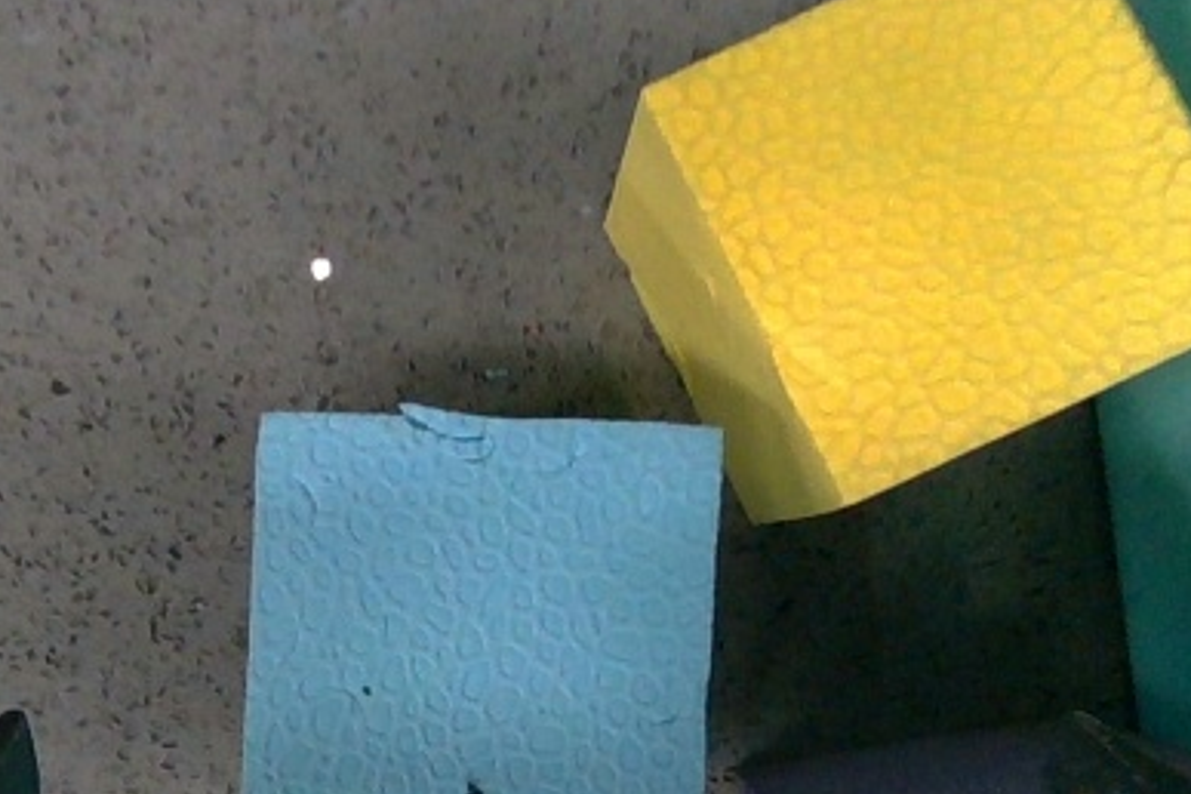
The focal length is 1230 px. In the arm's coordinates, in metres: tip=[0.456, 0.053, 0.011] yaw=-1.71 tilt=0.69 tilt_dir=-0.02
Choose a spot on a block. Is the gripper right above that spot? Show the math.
Block: at (930, 210)
Where the gripper would land: (519, 718)
Error right in the picture ≈ 0.049 m
Error up in the picture ≈ 0.061 m
Picture right, in the arm's axes = (cos(yaw), sin(yaw)) = (cos(-1.71), sin(-1.71)) = (-0.139, -0.990)
Picture up, in the arm's axes = (-sin(yaw), cos(yaw)) = (0.990, -0.139)
Move = error right × picture right + error up × picture up = 0.049 × (-0.139, -0.990) + 0.061 × (0.990, -0.139) = (0.054, -0.057) m
Goal = tip + move = (0.456, 0.053) + (0.054, -0.057) = (0.510, -0.004) m
Length of the move = √(0.054² + (-0.057)²) = 0.079 m
Lined up (within 0.02 m)? 0.079 ≥ 0.02, so no
